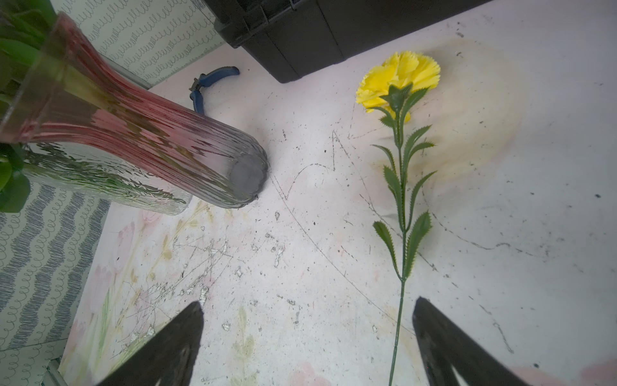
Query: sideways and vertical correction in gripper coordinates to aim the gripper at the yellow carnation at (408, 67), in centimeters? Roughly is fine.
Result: right by 9 cm, up by 9 cm
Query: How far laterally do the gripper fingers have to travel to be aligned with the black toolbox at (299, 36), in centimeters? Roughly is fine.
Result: left by 1 cm
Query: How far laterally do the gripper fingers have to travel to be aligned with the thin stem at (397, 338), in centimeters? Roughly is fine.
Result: right by 8 cm
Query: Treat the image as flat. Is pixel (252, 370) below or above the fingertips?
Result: below
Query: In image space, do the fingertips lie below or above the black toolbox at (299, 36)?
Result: below
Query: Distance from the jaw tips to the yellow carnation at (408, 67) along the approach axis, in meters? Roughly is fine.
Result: 0.15 m
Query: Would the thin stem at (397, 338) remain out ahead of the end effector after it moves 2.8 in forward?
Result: no
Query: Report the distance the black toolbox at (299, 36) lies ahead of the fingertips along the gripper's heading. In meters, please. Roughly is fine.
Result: 0.24 m
